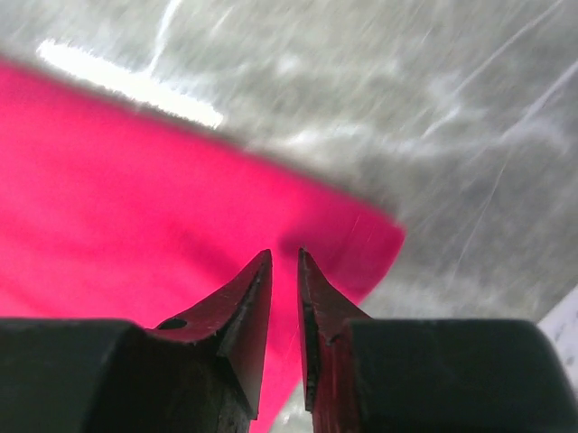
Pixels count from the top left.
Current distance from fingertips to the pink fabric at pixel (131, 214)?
0.075 m
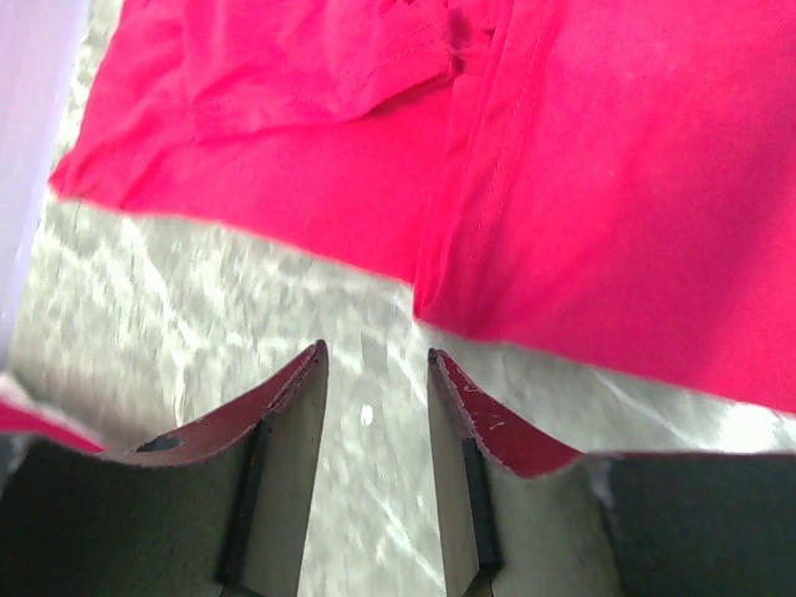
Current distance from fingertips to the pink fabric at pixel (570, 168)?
0.119 m
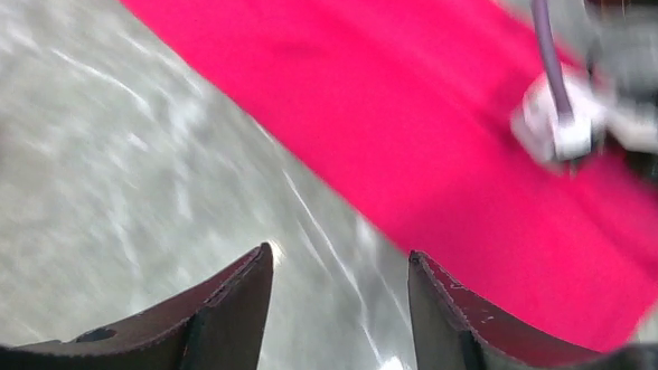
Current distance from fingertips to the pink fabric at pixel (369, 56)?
0.228 m
